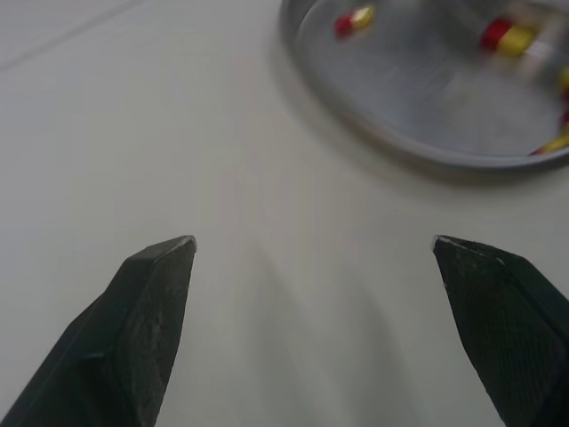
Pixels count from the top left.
the capsule at (508, 39) actual length (m):
0.023
